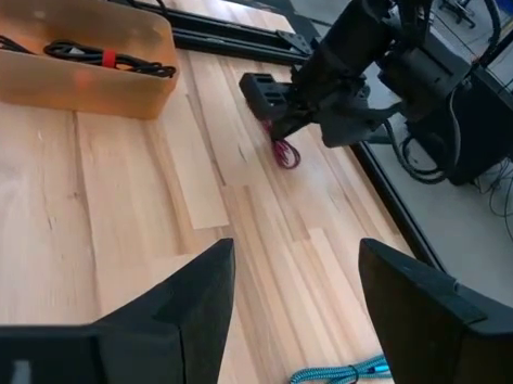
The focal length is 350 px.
**Measure the sideways offset of the orange bin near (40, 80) from the jaws. (Unit: cm)**
left 22.9 cm

**Quick check: fingertips to the orange bin, along the approach axis, how far? (Unit: cm)**
25.5 cm

**Based on the wrist camera, what up or down move of the end effector aligns it with the orange bin? (Unit: cm)**
up 3.8 cm

